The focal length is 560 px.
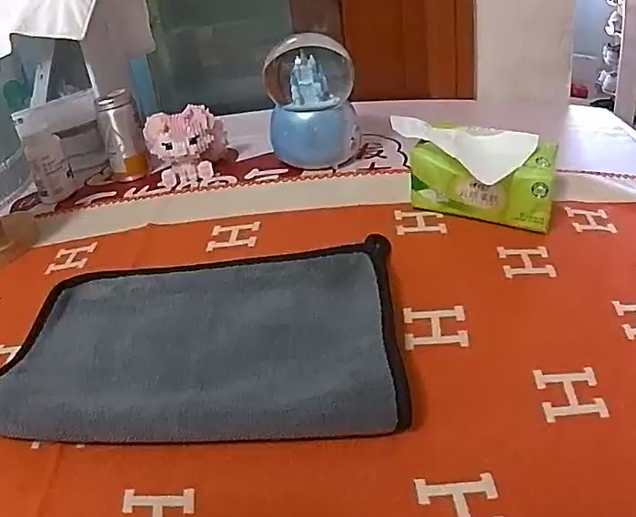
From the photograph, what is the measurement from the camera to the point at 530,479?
285 millimetres

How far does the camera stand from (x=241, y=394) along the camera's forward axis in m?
0.34

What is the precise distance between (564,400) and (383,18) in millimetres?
639

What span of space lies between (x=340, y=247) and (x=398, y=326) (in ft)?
0.32

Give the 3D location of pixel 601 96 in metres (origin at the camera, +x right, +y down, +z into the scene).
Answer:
(1.658, -1.065, 2.945)

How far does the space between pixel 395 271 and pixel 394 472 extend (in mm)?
194

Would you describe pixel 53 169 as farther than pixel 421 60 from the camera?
No

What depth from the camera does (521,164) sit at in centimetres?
47.1

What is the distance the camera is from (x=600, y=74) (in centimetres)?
295.3

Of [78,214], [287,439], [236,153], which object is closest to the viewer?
[287,439]

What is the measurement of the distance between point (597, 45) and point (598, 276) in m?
3.15

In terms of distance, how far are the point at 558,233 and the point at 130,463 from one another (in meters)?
0.42

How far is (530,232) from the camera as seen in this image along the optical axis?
1.622 feet

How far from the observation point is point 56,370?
1.237ft

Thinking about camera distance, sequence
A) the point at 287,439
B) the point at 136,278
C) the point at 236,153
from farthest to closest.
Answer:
the point at 236,153
the point at 136,278
the point at 287,439

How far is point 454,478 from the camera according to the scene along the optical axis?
0.955 feet

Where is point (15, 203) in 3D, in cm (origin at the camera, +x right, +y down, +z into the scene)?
(-41.1, -9.9, 69.4)

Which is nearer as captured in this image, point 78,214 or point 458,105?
point 78,214

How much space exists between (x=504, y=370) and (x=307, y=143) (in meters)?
0.35

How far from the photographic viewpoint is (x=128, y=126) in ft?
2.13

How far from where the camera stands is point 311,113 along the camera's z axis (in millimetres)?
601

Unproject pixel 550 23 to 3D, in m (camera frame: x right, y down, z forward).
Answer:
(0.347, -0.382, 0.752)

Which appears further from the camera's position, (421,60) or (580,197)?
(421,60)
